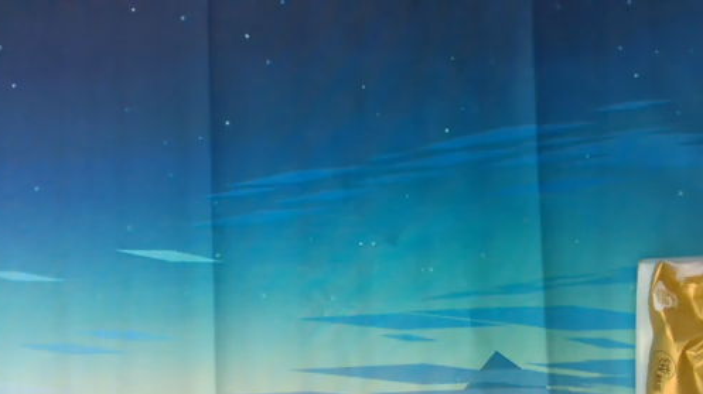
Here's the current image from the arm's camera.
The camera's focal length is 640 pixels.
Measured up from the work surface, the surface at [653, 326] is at 1 inch.
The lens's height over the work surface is 17 inches.
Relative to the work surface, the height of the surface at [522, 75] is 0 inches.
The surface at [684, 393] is 2 inches above the work surface.
